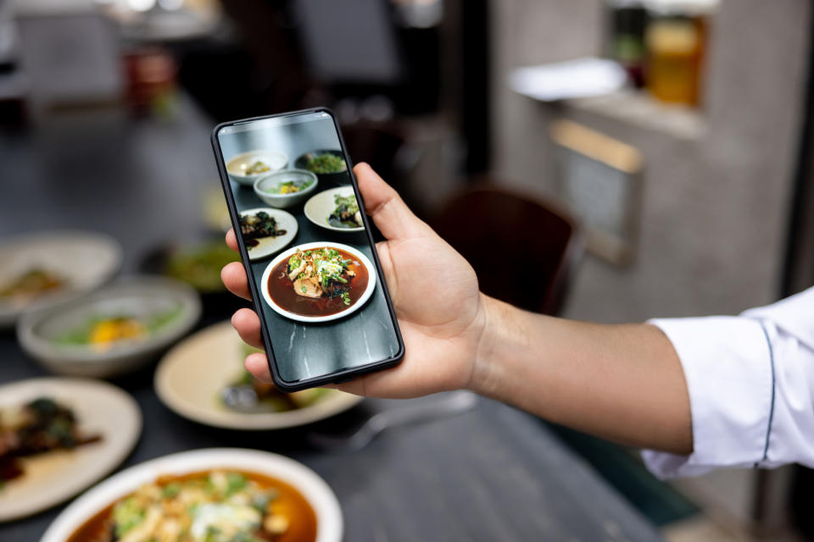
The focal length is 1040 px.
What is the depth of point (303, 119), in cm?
70.2
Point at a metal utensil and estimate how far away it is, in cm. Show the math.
Position in the image: (396, 418)
Edges: (313, 444), (476, 396)
Apparent size = √((476 − 313)² + (444 − 396)²) = 170 px
Physical size ≈ 15.0 cm
Depth = focal length × physical size / apparent size = 1040 × 15.0 / 170 = 91.8 cm
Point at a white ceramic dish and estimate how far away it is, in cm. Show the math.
Position in the image: (217, 375)
Edges: (159, 363), (349, 407)
Apparent size = √((349 − 159)² + (407 − 363)²) = 195 px
Physical size ≈ 18.0 cm
Depth = focal length × physical size / apparent size = 1040 × 18.0 / 195 = 96.0 cm
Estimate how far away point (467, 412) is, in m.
0.93
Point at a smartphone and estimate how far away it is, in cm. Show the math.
Position in the image: (306, 247)
Edges: (268, 118), (347, 379)
Apparent size = √((347 − 268)² + (379 − 118)²) = 273 px
Physical size ≈ 18.3 cm
Depth = focal length × physical size / apparent size = 1040 × 18.3 / 273 = 69.7 cm
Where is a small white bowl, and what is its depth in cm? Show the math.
Position in the image: (108, 305)
Edges: (24, 349), (200, 303)
Apparent size = √((200 − 24)² + (349 − 303)²) = 182 px
Physical size ≈ 18.2 cm
Depth = focal length × physical size / apparent size = 1040 × 18.2 / 182 = 104.0 cm
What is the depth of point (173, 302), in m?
1.09
